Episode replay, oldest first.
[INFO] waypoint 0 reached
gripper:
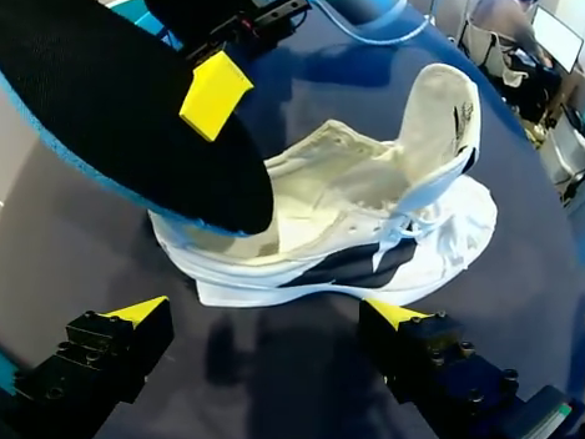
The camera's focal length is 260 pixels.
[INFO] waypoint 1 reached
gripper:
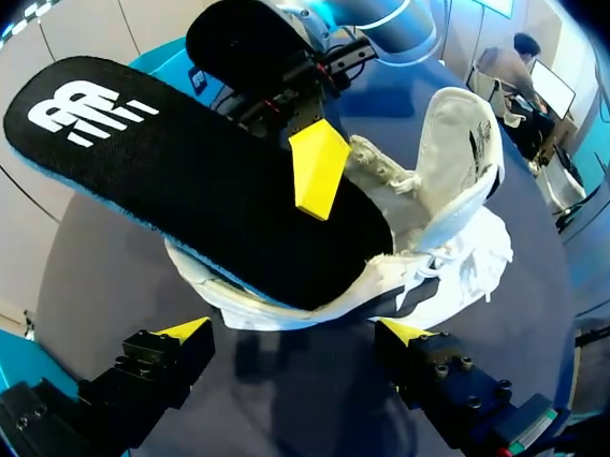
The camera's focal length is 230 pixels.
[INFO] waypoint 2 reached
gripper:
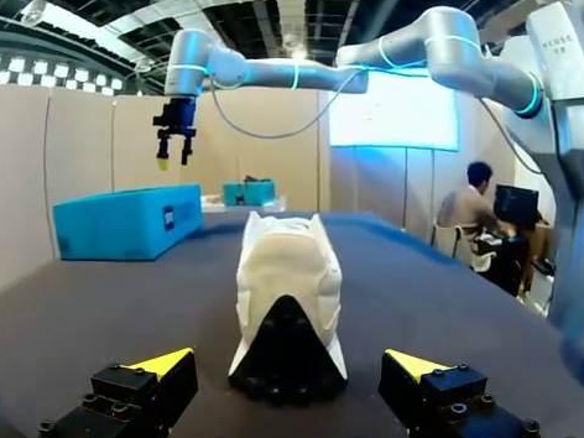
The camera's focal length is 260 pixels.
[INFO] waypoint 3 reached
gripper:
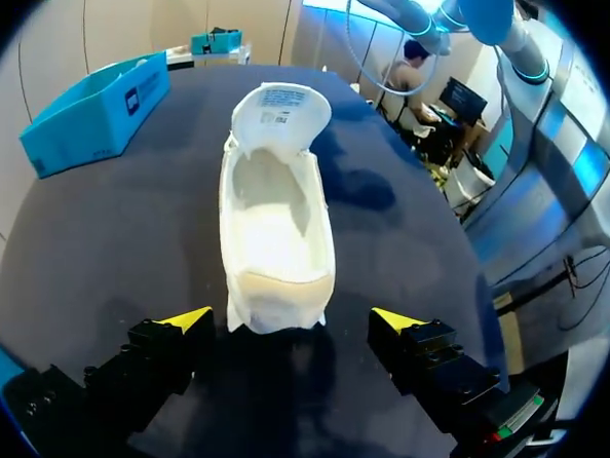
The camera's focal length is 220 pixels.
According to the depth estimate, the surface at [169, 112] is 0.385 m from the camera.
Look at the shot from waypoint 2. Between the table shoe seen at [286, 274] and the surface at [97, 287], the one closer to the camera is the table shoe seen at [286, 274].
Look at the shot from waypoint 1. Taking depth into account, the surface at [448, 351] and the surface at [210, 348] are 0.113 m apart.
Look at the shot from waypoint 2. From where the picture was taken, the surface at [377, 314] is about 0.286 m away.
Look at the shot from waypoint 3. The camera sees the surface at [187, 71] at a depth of 0.598 m.
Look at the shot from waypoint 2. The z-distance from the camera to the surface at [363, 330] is 0.252 m.
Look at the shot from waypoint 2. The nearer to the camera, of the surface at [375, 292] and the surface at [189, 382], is the surface at [189, 382].
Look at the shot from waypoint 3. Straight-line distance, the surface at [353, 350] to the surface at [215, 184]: 0.272 m.
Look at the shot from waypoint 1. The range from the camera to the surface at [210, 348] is 0.100 m.
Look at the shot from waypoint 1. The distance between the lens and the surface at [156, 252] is 0.224 m.
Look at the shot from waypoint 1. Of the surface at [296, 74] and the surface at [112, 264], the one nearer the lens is the surface at [296, 74].
